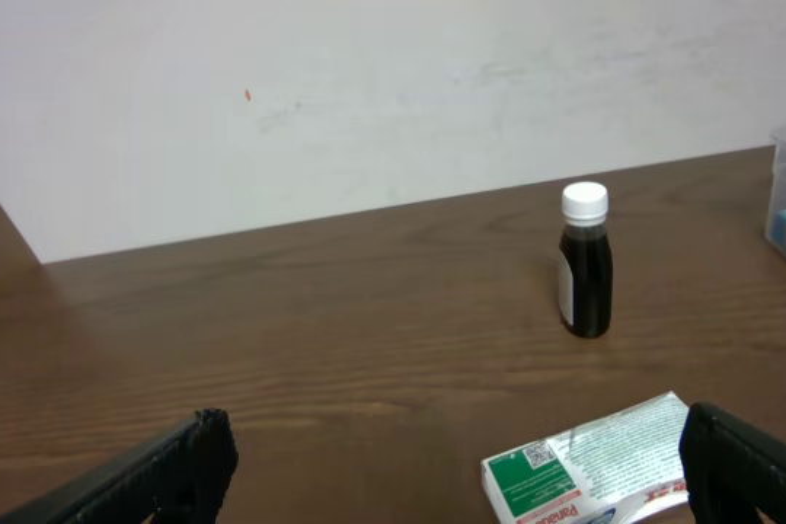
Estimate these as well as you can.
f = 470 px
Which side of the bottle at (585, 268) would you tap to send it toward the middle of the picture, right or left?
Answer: Right
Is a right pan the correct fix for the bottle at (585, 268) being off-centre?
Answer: Yes
